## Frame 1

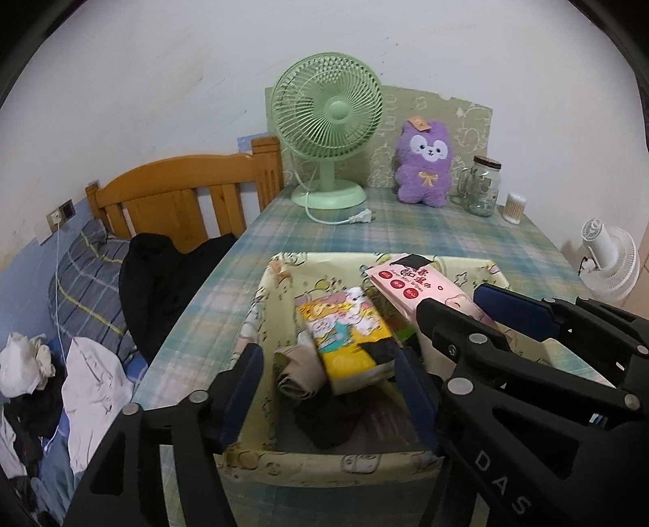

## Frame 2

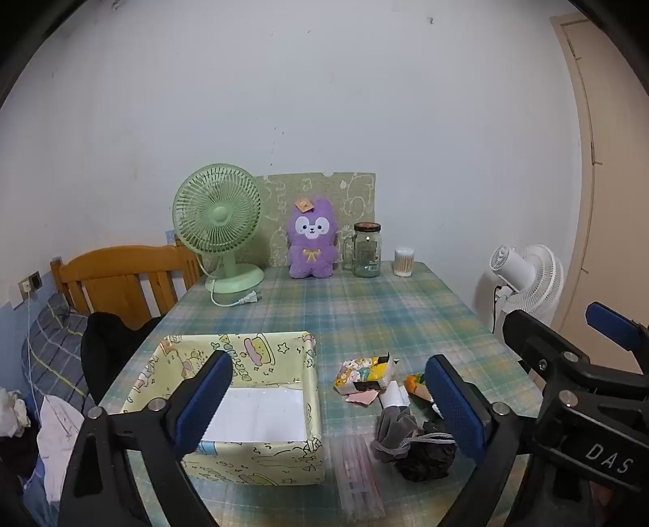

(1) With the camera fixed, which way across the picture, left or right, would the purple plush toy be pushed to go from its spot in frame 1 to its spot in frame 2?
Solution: Left.
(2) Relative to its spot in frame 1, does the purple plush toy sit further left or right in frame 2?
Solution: Left.
